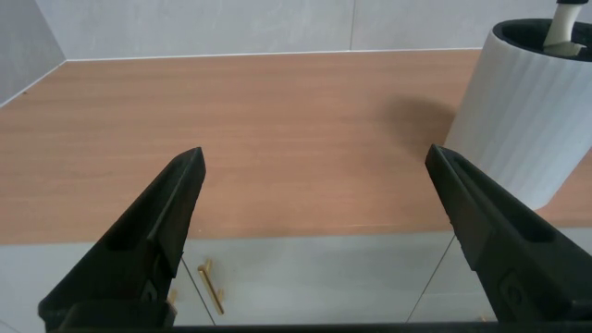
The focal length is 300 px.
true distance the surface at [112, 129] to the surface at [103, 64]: 36.5 centimeters.
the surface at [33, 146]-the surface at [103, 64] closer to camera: The surface at [33, 146].
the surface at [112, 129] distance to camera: 55.8 centimeters.
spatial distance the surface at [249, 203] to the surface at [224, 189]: 4.8 centimeters.
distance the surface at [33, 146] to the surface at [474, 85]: 70.9 centimeters.
